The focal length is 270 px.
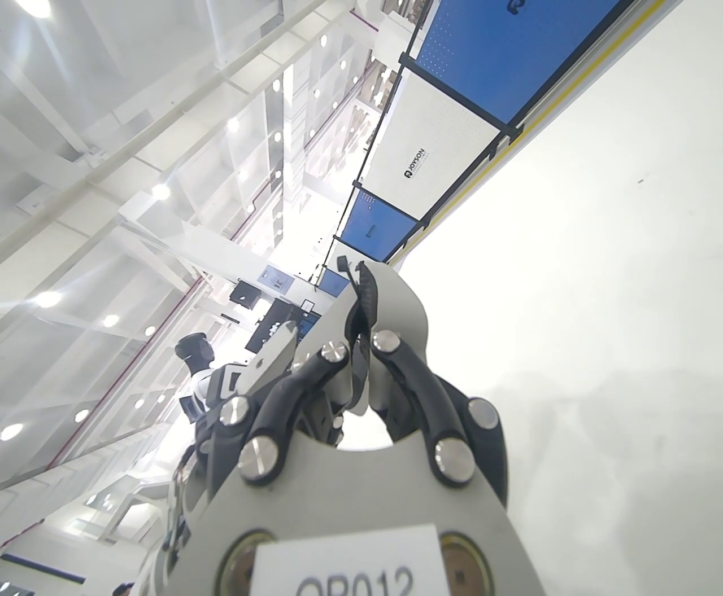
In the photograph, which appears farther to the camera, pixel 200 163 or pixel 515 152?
pixel 200 163

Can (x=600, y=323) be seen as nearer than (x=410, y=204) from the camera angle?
Yes

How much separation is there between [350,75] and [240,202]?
477.7cm

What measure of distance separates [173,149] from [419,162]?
508.1 cm

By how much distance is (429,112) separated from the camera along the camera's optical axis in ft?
6.925

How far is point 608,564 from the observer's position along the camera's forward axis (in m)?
0.108

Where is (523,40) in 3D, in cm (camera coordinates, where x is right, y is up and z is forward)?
(99.6, 154.0, 159.4)

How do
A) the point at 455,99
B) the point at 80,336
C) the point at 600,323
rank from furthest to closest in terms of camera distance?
1. the point at 80,336
2. the point at 455,99
3. the point at 600,323

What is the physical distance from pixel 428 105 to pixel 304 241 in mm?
5501

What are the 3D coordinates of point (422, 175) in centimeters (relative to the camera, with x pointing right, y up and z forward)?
(59.8, 112.7, 260.7)

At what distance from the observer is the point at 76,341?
4.774 m

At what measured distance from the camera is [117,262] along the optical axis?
508.0 cm

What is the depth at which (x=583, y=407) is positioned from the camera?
0.490ft

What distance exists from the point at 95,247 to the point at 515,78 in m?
6.691

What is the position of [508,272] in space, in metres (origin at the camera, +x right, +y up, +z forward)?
(0.157, 0.013, 0.277)

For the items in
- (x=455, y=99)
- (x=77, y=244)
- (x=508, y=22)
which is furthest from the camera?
(x=77, y=244)

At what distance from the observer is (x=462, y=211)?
1.632 feet

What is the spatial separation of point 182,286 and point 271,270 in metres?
2.935

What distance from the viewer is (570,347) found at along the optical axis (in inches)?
6.88

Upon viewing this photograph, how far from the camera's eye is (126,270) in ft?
17.362

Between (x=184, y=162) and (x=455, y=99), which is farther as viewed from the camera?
(x=184, y=162)

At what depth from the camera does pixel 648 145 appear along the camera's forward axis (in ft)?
0.638

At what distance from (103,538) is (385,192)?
7.438 metres
